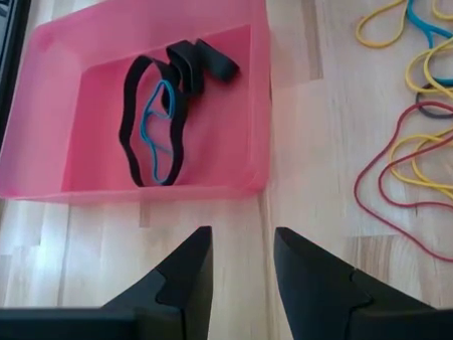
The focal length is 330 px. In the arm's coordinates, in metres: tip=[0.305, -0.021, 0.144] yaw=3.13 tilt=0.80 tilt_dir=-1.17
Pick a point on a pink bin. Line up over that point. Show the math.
Pink bin: at (41, 131)
Spot straight below the gripper: (305, 277)
Gap right in the picture ≈ -0.253 m
Gap up in the picture ≈ 0.155 m
Picture right, in the arm's axes = (cos(yaw), sin(yaw)) = (cos(3.13), sin(3.13)) = (-1.000, 0.012)
Picture up, in the arm's axes = (-sin(yaw), cos(yaw)) = (-0.012, -1.000)
Move = gap right × picture right + gap up × picture up = -0.253 × (-1.000, 0.012) + 0.155 × (-0.012, -1.000) = (0.251, -0.158) m
New position = tip + move = (0.305, -0.021) + (0.251, -0.158) = (0.556, -0.179) m
Length of the move = √(0.251² + (-0.158)²) = 0.297 m
Lined up already (within 0.02 m)? 0.297 ≥ 0.02, so no
